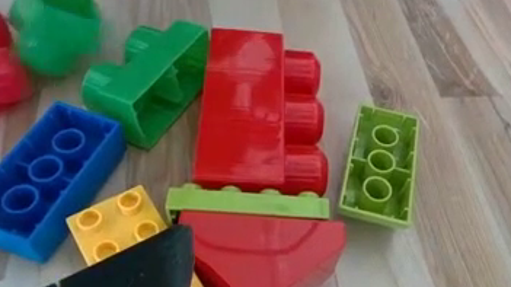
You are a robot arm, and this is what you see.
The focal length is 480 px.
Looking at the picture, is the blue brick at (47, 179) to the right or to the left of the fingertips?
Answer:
left
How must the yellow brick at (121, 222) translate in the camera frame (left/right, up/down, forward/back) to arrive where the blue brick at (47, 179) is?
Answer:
left by 0.032 m, up by 0.016 m, forward by 0.004 m
